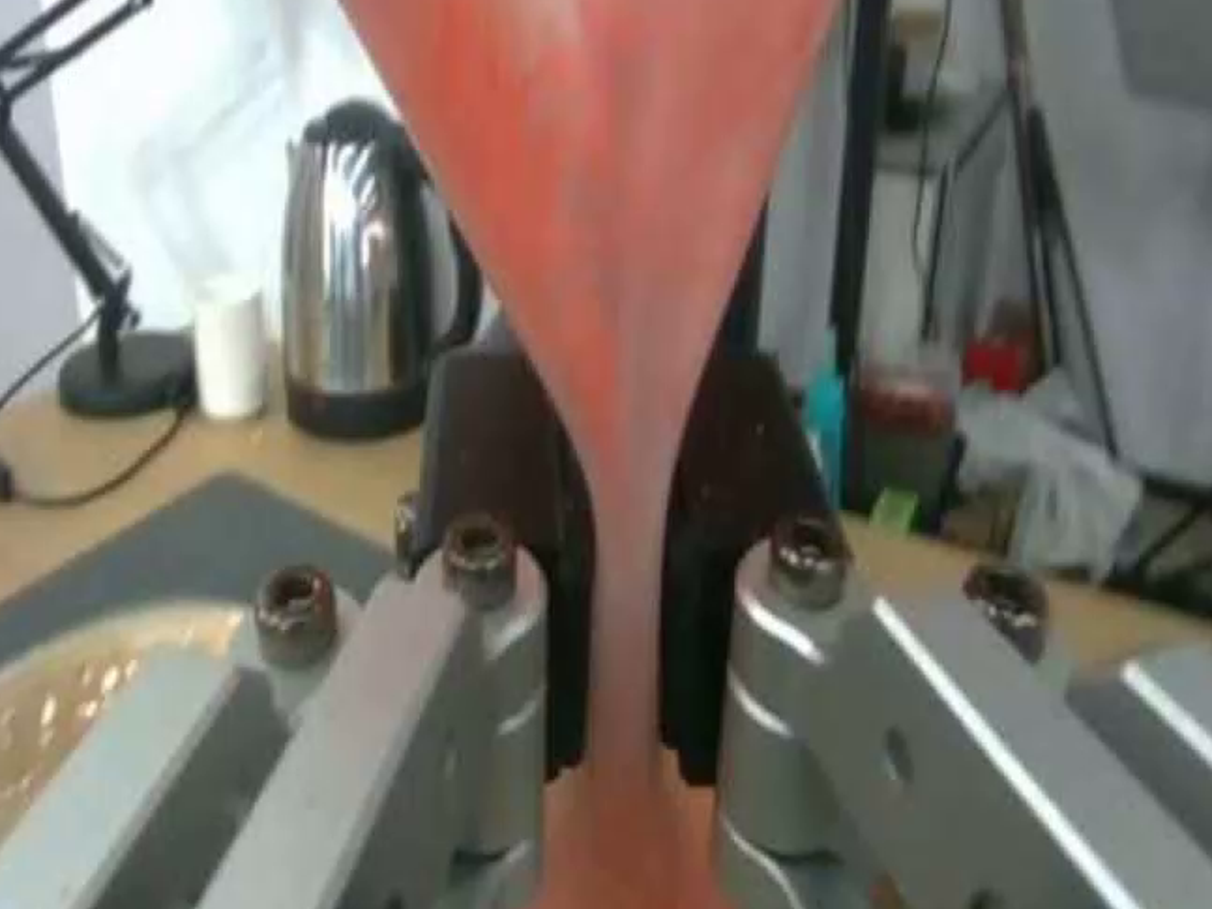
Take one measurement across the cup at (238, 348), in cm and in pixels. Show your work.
Real span ~ 6.9 cm
Edges: (195, 348), (266, 348)
Apparent span = 266 - 195 = 71 px
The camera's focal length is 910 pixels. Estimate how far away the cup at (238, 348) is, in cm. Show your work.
Distance from the camera = focal length * real span / apparent span = 910 * 6.9 / 71 = 88.4 cm
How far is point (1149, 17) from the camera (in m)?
1.605
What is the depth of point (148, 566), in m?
0.708
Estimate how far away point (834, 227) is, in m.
1.323
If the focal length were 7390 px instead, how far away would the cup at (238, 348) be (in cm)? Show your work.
Distance from the camera = focal length * real span / apparent span = 7390 * 6.9 / 71 = 718.2 cm
